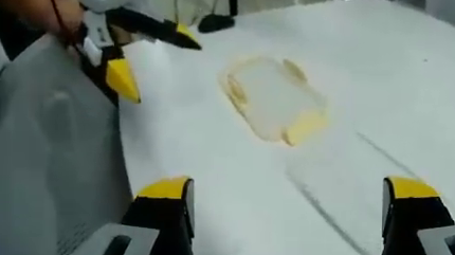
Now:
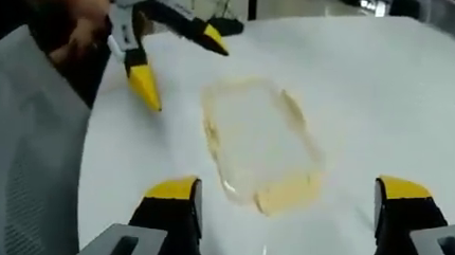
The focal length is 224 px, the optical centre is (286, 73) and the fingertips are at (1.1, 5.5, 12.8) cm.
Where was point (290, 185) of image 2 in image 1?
[306, 123]
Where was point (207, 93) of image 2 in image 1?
[223, 72]
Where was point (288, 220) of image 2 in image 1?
[310, 146]
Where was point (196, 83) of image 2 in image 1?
[210, 66]
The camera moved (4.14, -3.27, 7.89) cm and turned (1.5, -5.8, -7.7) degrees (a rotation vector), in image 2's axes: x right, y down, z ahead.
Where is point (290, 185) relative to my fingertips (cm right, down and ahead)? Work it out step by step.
Match in image 1: (306, 123)
Lens distortion: too large to triangulate
Depth by eye ≈ 19.9 cm
Right of the camera ≈ 0.4 cm
Down from the camera ≈ 10.9 cm
From the fingertips = (right, down, depth) - fingertips = (0.4, 10.9, 19.9) - (1.1, 5.5, 12.8) = (-0.7, 5.4, 7.1) cm
Between the fingers? no
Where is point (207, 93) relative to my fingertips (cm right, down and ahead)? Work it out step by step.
Match in image 1: (223, 72)
Lens distortion: small
With the camera's turn undone = (223, 72) rotated by (-1.5, 5.8, 7.7) degrees = (247, 71)
Parallax in x = 247 - 207 = 40 px
Pixels from centre = 247 - 286 = -39 px
Depth = (focal length * move right - pixels from centre * move ahead) / parallax = (224 * 4.14 - (-39) * 7.89) / 40 = (927.36 - (-307.71)) / 40 = 1235.07 / 40 = 30.9 cm
Right of the camera ≈ -11.4 cm
Down from the camera ≈ 2.9 cm
From the fingertips = (right, down, depth) - fingertips = (-11.4, 2.9, 30.9) - (1.1, 5.5, 12.8) = (-12.5, -2.6, 18.1) cm
Between the fingers? no
